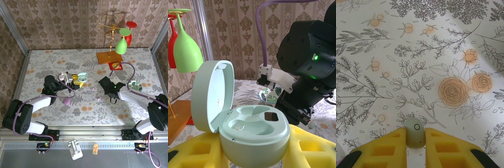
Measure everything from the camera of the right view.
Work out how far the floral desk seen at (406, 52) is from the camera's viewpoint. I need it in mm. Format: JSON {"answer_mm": 183}
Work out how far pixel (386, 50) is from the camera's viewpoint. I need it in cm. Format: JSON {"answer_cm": 18.1}
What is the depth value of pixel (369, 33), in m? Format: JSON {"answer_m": 0.183}
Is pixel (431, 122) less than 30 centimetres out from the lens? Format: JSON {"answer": true}
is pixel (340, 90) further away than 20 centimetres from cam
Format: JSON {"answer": false}
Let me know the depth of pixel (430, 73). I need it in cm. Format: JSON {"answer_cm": 18.1}
